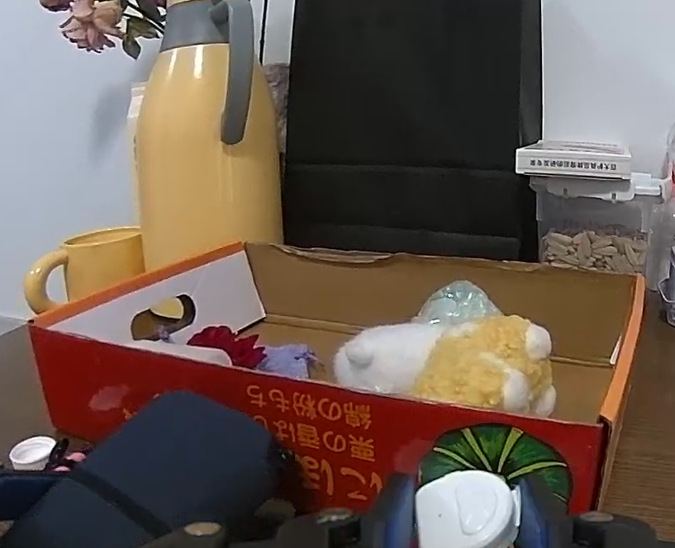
Estimate how far from the lens the surface at (666, 389) is. Round it. Reply in plain English. The camera is 14 inches from the surface at (666, 389).
Estimate how far from the lens the surface at (200, 295) is. Round it. Reply in plain English. The camera is 19 inches from the surface at (200, 295).
Estimate how far from the lens the surface at (433, 455) is. Round it. Reply in plain English. The camera is 9 inches from the surface at (433, 455).
